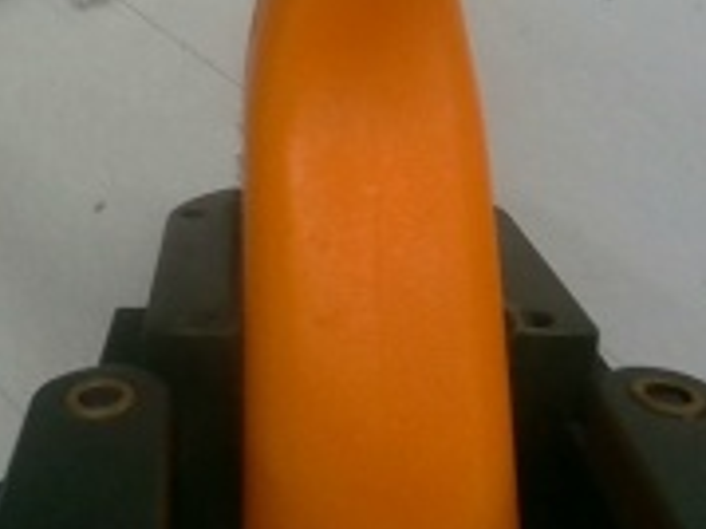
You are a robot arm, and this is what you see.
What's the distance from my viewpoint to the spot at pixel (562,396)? Around 8.2 centimetres
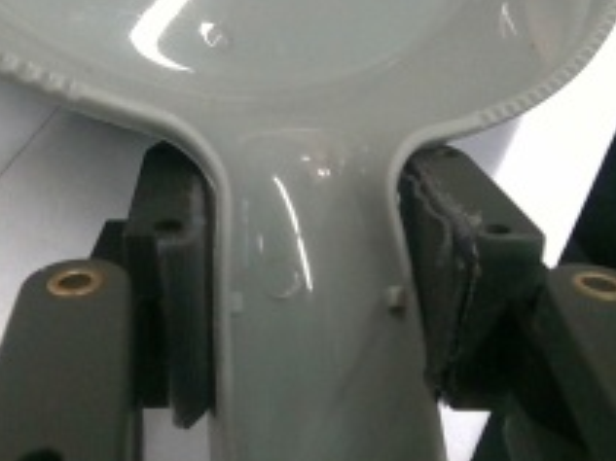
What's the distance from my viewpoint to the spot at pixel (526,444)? Around 8.3 centimetres
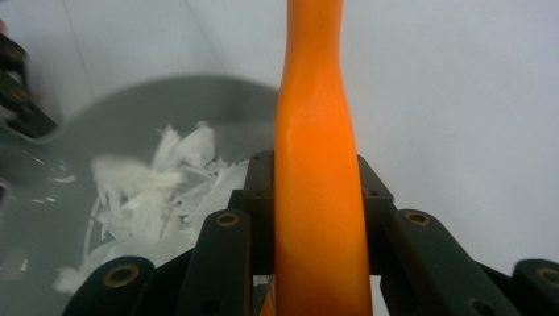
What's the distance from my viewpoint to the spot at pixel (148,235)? Around 16.5 centimetres
